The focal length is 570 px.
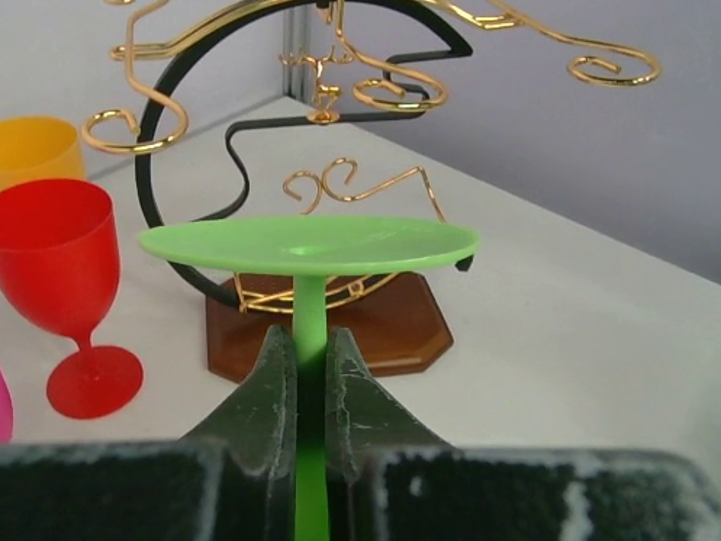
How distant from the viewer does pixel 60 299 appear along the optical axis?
0.341m

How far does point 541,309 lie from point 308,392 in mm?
486

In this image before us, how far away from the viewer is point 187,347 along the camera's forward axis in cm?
48.3

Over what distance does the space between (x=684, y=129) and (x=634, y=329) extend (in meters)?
0.238

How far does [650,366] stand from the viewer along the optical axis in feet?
1.719

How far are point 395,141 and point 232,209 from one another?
48.6cm

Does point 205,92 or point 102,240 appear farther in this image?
point 205,92

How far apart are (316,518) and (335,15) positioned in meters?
0.304

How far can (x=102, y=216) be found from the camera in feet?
1.203

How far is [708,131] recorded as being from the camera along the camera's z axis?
0.618 metres

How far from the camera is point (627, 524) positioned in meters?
0.032

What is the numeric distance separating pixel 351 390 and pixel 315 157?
0.668 metres

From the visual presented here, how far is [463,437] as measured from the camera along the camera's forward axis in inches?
17.54

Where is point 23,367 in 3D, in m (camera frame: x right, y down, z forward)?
(-0.278, 0.080, 0.446)

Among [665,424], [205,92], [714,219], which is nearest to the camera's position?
[665,424]

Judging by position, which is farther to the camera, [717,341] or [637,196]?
[637,196]

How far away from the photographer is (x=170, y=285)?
54.0 cm

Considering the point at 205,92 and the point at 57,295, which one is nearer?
the point at 57,295

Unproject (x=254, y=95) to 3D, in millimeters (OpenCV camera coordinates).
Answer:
(-166, -273, 869)

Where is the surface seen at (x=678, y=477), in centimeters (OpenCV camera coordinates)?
(1.9, 1.2, 3.4)

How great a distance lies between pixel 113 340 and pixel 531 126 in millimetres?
554

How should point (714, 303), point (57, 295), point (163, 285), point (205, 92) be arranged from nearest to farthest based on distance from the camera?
point (57, 295)
point (163, 285)
point (714, 303)
point (205, 92)

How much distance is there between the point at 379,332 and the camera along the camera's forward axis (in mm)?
503
